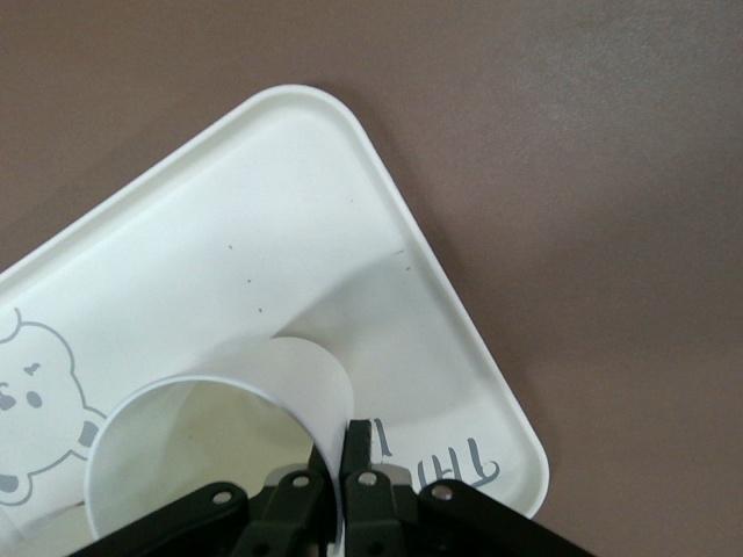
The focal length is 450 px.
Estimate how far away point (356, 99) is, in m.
0.189
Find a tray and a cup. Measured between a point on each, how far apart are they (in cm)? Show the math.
Tray: at (274, 229), depth ~ 20.0 cm
Cup: at (246, 414), depth ~ 20.7 cm
Offset in the image plane ~ 8.6 cm
Depth offset = 20.7 - 20.0 = 0.7 cm
Total distance = sqrt(offset in the image plane**2 + depth offset**2) = sqrt(8.6**2 + 0.7**2) = 8.6 cm
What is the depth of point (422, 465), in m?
0.213
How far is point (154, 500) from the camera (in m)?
0.149
